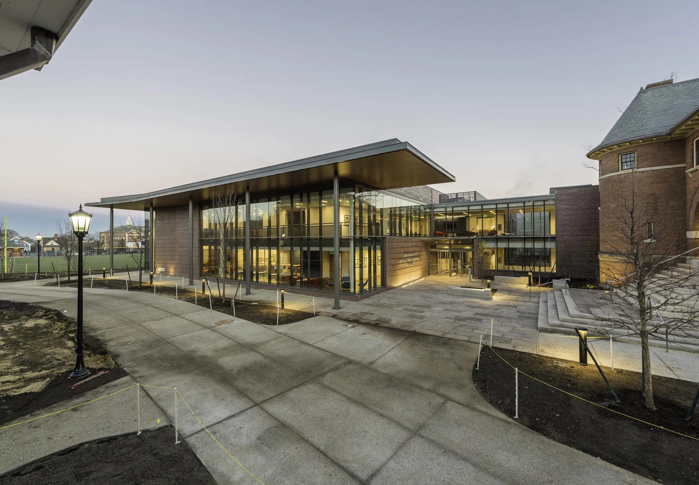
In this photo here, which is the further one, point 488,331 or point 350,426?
point 488,331

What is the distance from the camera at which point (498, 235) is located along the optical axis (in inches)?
1185

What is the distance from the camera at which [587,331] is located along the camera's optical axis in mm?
11133

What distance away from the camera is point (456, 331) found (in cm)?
1202

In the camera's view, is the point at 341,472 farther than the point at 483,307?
No

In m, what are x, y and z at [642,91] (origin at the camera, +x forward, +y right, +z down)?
(20.98, 22.36, -11.53)

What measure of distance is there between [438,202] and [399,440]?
41705 millimetres

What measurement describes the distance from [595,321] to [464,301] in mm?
7078

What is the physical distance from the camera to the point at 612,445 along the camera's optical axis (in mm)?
5164

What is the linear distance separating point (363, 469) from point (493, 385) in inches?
181

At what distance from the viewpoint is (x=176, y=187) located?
2316cm

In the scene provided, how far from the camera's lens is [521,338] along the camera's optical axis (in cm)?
1120

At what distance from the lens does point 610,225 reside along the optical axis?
19781 mm

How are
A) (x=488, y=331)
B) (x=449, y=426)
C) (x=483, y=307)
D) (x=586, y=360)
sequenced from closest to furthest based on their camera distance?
1. (x=449, y=426)
2. (x=586, y=360)
3. (x=488, y=331)
4. (x=483, y=307)

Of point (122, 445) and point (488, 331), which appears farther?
point (488, 331)

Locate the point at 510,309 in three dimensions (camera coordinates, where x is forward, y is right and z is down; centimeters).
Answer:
(1600, 939, 391)

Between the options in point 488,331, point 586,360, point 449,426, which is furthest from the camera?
point 488,331

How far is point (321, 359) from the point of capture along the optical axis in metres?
9.15

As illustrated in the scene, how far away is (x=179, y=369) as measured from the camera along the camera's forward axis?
332 inches

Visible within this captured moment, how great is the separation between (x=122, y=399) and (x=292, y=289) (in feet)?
49.9

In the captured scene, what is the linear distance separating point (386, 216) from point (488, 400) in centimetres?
1731

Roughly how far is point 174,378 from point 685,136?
29.1 m

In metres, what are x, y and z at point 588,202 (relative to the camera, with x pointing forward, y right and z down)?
(26.42, 22.95, -3.85)
